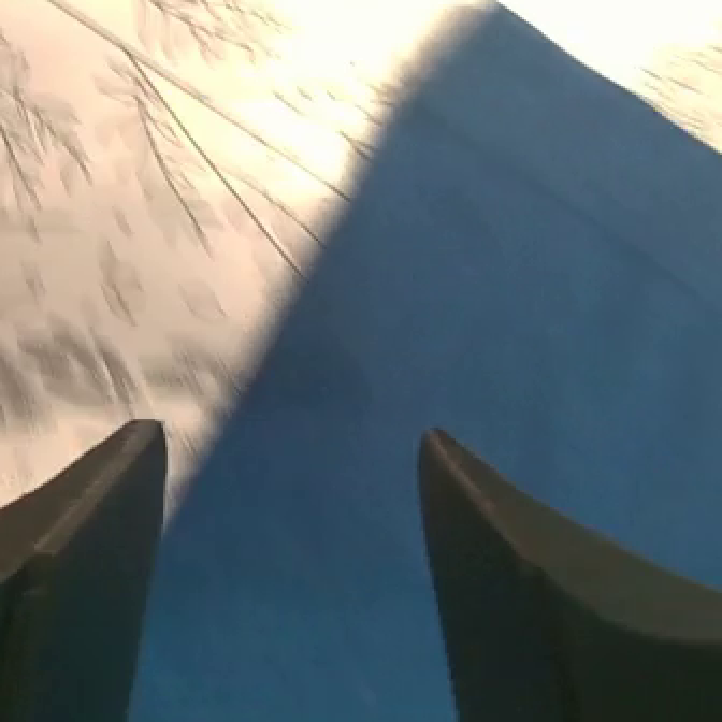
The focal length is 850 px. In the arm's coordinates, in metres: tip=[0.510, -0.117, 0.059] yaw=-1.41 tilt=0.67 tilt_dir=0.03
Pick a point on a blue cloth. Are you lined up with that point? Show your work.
Blue cloth: pixel (555, 282)
Going straight down, the gripper lands at: (268, 386)
Error right in the picture ≈ 0.064 m
Error up in the picture ≈ 0.023 m
Picture right, in the arm's axes = (cos(yaw), sin(yaw)) = (cos(-1.41), sin(-1.41)) = (0.160, -0.987)
Picture up, in the arm's axes = (-sin(yaw), cos(yaw)) = (0.987, 0.160)
Move = error right · picture right + error up · picture up = 0.064 · (0.160, -0.987) + 0.023 · (0.987, 0.160) = (0.033, -0.059) m
Goal = tip + move = (0.510, -0.117) + (0.033, -0.059) = (0.543, -0.176) m
Distance to move = √(0.033² + (-0.059)²) = 0.068 m
Lined up (within 0.02 m)? 0.068 ≥ 0.02, so no
